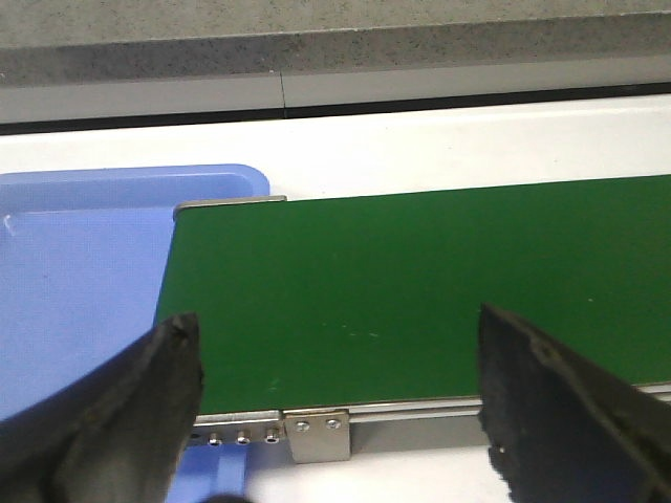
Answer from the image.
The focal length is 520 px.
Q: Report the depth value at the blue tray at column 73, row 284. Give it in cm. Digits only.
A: 39
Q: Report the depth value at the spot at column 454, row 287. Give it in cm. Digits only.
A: 30
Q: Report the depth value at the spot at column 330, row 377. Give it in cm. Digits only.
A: 27
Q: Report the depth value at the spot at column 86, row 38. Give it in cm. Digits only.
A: 45
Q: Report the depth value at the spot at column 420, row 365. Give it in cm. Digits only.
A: 27
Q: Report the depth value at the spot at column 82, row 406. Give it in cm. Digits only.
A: 7
